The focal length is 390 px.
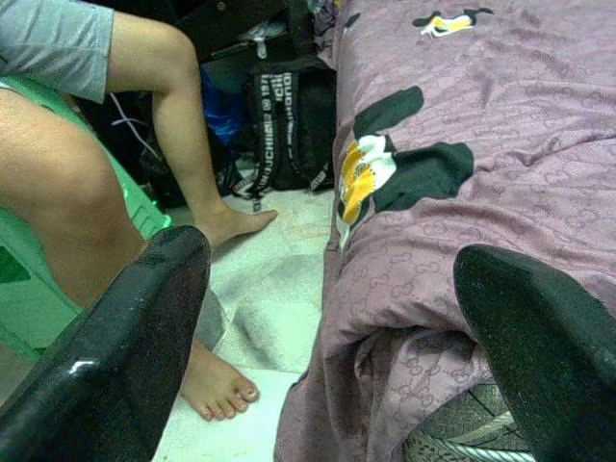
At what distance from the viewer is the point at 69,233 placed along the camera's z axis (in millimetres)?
459

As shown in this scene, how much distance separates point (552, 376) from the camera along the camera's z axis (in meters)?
0.065

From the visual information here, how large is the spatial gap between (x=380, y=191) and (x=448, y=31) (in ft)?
1.442

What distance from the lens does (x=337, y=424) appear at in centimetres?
34.6

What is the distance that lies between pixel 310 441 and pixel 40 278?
559 mm

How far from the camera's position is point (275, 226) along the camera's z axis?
1.092 metres

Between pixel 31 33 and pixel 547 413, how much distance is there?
2.715ft

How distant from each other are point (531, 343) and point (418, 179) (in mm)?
283

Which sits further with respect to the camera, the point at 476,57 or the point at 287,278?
the point at 287,278

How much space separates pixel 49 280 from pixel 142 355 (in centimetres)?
76.9

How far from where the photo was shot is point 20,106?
44.2 centimetres

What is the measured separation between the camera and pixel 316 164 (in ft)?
3.680

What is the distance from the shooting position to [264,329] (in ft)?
2.761

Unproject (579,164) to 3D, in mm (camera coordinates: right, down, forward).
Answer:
(186, -45, 267)

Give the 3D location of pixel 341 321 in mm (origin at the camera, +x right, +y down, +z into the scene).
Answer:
(22, 66, 278)

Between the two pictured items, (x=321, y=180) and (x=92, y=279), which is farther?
(x=321, y=180)

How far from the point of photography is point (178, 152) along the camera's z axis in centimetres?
86.7

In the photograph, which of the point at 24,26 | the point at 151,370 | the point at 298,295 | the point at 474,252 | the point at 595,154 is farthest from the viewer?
the point at 298,295

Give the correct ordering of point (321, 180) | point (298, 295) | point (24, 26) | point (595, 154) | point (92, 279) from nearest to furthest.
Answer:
point (595, 154) < point (92, 279) < point (24, 26) < point (298, 295) < point (321, 180)

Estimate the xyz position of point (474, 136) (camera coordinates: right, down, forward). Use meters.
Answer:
(0.150, -0.085, 0.356)

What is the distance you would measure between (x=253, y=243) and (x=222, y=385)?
16.26 inches

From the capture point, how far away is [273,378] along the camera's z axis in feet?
2.497
